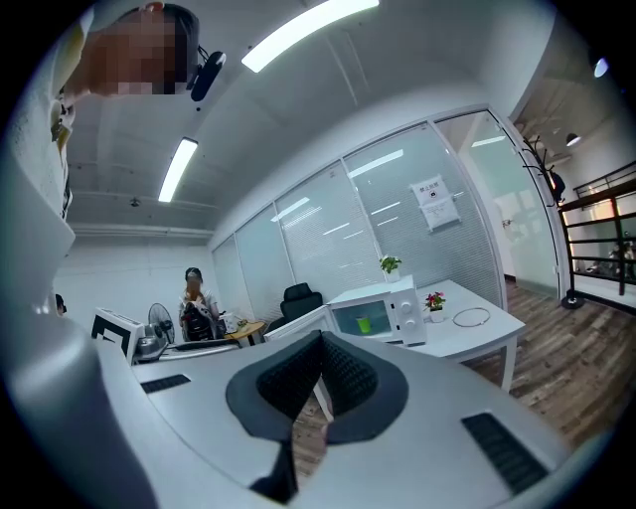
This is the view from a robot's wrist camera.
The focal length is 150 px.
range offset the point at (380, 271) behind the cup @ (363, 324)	0.76m
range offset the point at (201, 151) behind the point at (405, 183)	0.66m
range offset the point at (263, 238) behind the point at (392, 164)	0.90m
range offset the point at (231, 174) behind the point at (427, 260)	1.47m
